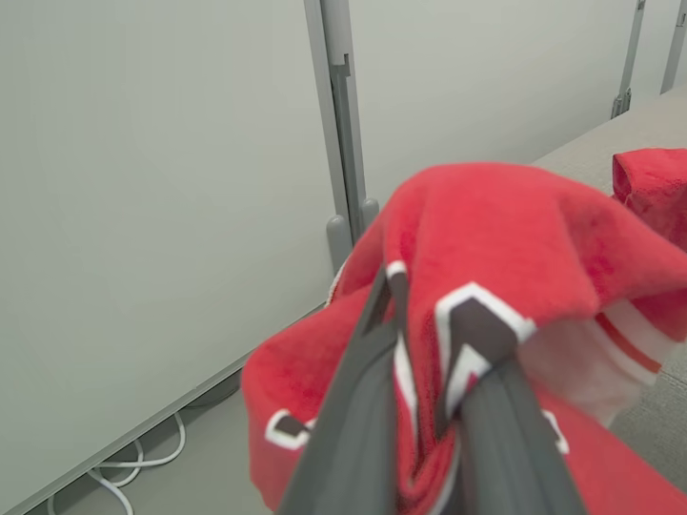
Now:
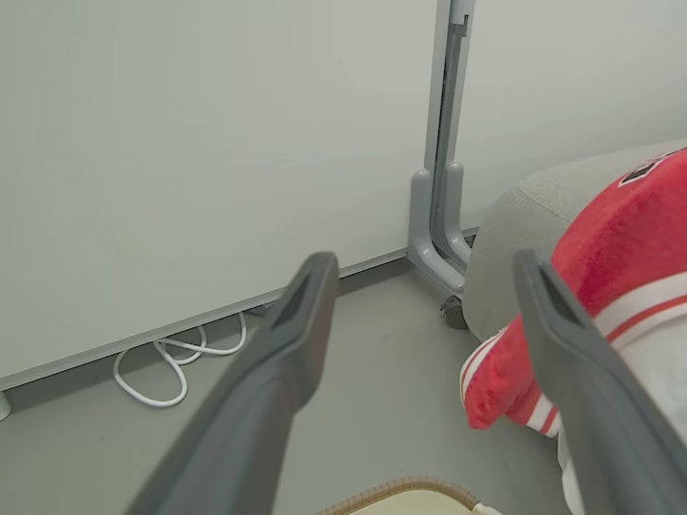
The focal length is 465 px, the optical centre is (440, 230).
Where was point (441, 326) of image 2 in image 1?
hidden
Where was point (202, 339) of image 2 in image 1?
[138, 453]
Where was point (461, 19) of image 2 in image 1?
[341, 59]
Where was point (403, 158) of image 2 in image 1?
[312, 211]
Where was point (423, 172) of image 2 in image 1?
[337, 218]
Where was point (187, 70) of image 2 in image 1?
[38, 194]
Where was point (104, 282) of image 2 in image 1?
[8, 437]
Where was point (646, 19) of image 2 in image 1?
[530, 11]
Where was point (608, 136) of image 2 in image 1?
[515, 131]
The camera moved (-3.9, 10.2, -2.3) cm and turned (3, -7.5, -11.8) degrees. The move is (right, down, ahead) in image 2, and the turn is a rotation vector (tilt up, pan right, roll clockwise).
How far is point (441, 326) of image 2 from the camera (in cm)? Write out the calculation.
In image 1: hidden, so can't triangulate
Depth by eye ≈ 84.9 cm
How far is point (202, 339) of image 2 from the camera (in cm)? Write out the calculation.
In image 1: (138, 453)
Lens distortion: too large to triangulate
Depth by eye ≈ 75.6 cm
